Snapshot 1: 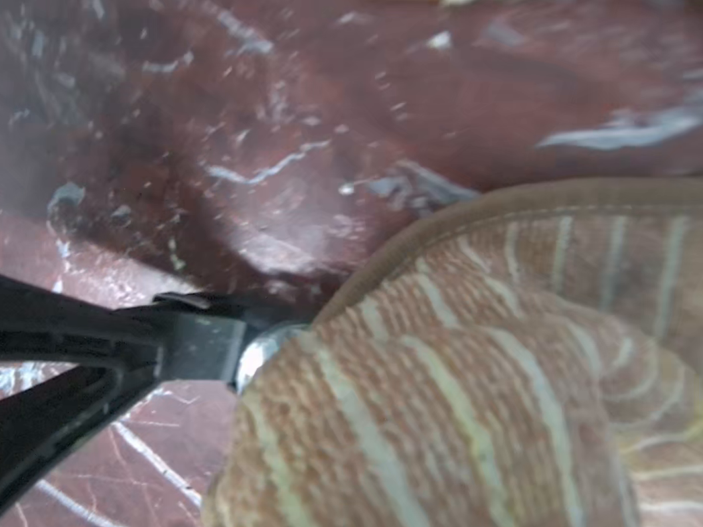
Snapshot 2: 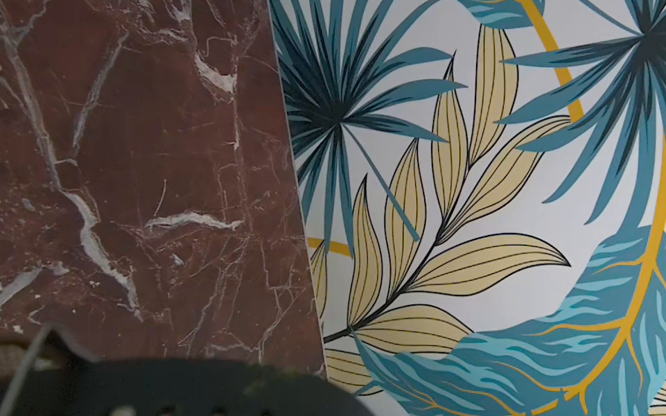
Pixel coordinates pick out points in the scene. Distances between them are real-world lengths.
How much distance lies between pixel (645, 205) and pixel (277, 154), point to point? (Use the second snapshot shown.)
Around 45.7 cm.

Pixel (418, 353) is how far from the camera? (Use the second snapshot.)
Around 67.9 cm.

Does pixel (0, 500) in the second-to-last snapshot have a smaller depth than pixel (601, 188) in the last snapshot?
Yes.

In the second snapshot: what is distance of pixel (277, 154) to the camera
Around 61.6 cm.

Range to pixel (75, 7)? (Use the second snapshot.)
Around 38.3 cm.

